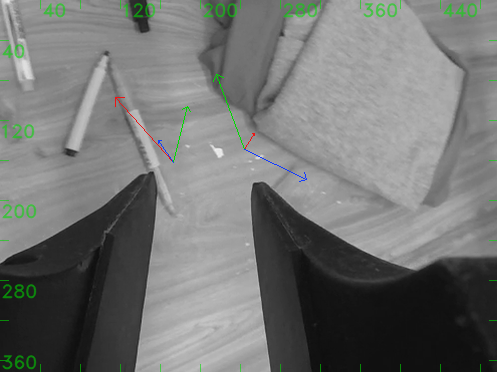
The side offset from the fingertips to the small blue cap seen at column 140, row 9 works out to 0.055 m left.
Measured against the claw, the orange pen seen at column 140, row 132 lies left.
